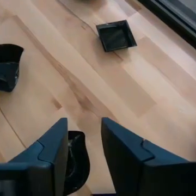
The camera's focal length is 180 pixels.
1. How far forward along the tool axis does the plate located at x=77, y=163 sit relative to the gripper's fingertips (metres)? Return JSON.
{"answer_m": 0.105}
